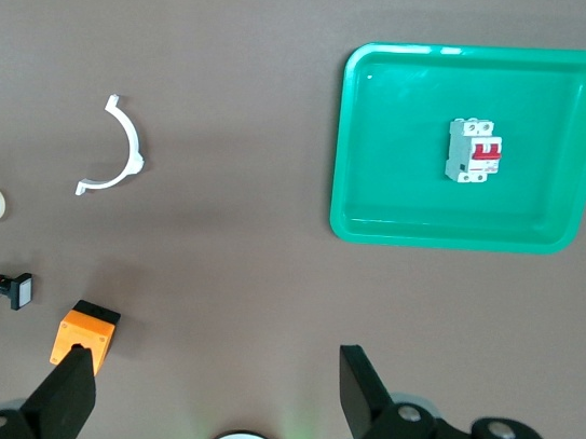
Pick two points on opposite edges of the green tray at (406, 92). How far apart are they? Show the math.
Actual size ~ 26.5 cm
Edge pixels: (456, 247), (466, 47)
Size in the image = sqrt((466 - 456)**2 + (247 - 47)**2) = 200 px
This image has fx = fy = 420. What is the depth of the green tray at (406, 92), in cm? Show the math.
Depth = focal length * actual size / size in the image = 420 * 26.5 / 200 = 55.6 cm
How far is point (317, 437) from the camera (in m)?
0.714
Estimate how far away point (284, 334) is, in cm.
66.2
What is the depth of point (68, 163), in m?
0.607
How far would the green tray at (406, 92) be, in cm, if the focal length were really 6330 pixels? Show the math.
Depth = focal length * actual size / size in the image = 6330 * 26.5 / 200 = 838.7 cm
